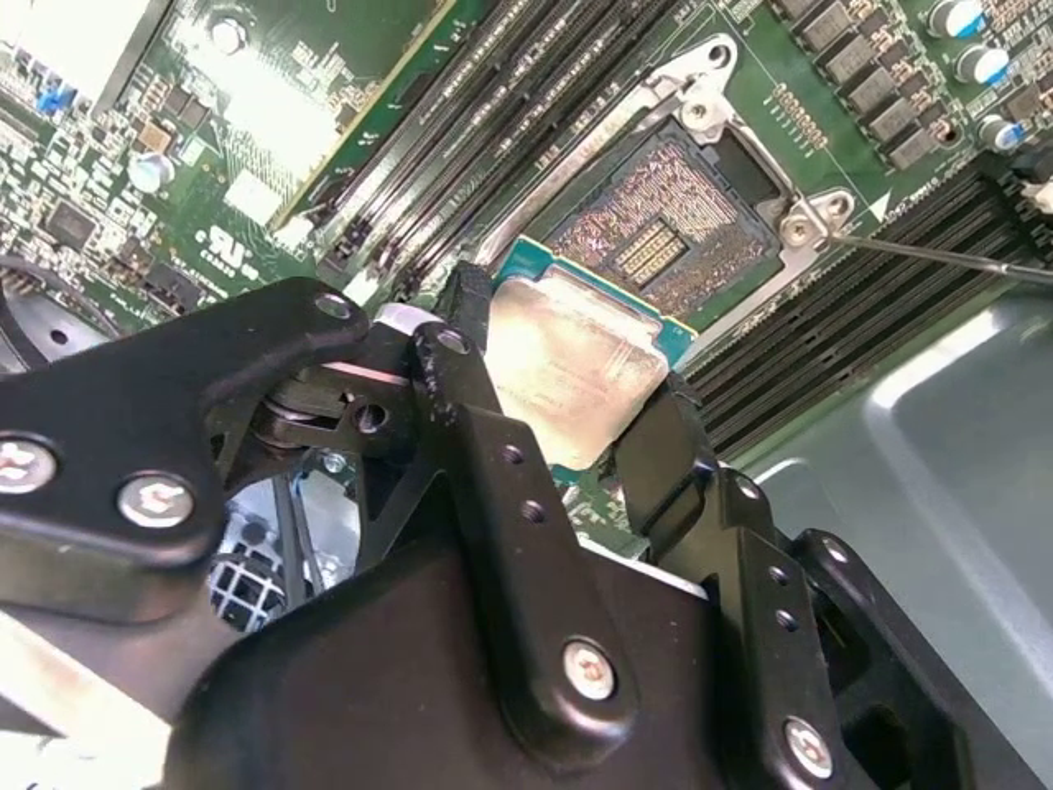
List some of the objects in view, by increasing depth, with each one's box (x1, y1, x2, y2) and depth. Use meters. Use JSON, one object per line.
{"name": "cylindrical silver capacitor", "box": [956, 44, 1010, 86], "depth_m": 0.158}
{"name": "black memory slot", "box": [377, 0, 624, 250], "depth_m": 0.161}
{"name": "black memory slot", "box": [339, 0, 568, 222], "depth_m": 0.164}
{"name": "cylindrical silver capacitor", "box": [977, 115, 1023, 153], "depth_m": 0.167}
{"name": "black memory slot", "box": [405, 0, 676, 281], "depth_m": 0.173}
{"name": "cylindrical silver capacitor", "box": [127, 153, 174, 194], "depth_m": 0.179}
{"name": "metal CPU socket", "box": [545, 120, 778, 319], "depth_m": 0.187}
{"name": "black memory slot", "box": [689, 168, 1038, 458], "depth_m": 0.209}

